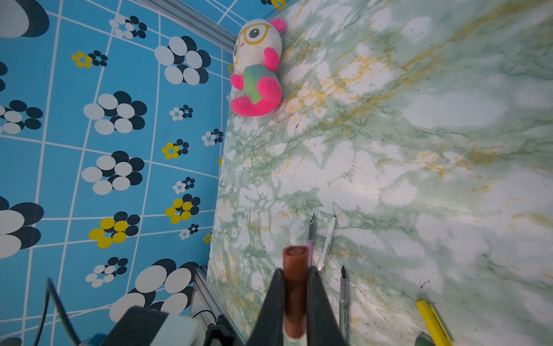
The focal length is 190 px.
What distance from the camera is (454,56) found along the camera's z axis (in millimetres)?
206

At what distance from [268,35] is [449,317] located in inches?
18.66

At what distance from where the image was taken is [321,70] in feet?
1.113

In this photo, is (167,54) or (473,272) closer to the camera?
(473,272)

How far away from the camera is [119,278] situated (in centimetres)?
52.6

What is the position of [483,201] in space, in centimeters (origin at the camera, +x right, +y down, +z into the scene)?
(17.8, 2.9, 18.0)

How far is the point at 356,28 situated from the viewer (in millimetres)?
297

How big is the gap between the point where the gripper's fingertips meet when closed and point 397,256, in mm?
188

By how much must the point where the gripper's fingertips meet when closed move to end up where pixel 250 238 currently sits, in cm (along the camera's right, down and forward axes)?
(-9.6, 10.3, 35.5)

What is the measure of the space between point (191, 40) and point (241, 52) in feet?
1.000

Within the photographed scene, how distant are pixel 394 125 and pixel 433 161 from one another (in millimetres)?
60

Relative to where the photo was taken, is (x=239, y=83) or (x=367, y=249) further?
(x=239, y=83)

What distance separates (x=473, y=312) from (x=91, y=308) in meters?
0.781

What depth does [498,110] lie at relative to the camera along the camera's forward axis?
7.00 inches

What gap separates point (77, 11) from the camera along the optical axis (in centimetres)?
42.0

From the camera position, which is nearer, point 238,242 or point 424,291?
point 424,291

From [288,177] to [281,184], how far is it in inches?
0.95

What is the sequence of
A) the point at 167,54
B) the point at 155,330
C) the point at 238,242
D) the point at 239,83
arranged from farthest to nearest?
1. the point at 167,54
2. the point at 238,242
3. the point at 239,83
4. the point at 155,330

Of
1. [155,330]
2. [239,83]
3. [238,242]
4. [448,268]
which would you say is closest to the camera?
[155,330]

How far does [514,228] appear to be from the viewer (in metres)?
0.164

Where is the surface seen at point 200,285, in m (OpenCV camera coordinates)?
(-0.302, 0.360, 0.630)

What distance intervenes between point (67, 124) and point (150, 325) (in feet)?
1.829

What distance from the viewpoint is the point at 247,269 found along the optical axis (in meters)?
0.447

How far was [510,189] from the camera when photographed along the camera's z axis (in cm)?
16.8

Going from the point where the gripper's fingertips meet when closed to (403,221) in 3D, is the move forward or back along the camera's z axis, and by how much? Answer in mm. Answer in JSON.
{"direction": "forward", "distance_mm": 132}

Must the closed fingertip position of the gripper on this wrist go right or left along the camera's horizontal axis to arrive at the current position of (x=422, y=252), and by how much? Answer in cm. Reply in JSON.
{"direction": "right", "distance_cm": 14.2}

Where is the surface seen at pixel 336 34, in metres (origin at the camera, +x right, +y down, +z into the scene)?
(0.074, -0.210, 0.323)
